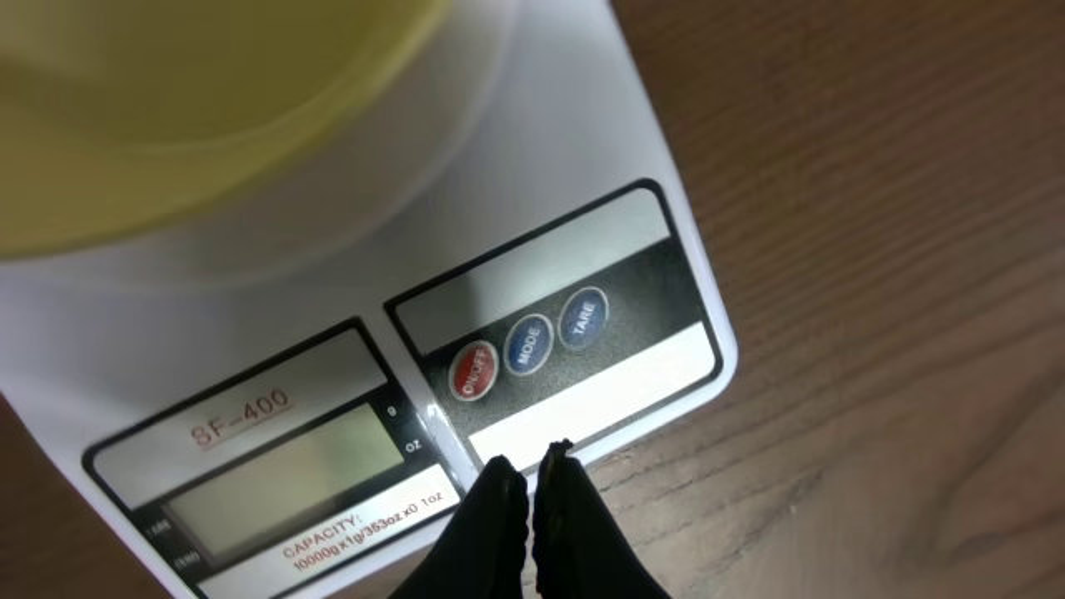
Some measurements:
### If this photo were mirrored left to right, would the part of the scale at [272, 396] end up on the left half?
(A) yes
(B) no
(B) no

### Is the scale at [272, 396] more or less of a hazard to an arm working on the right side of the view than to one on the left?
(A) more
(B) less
(B) less

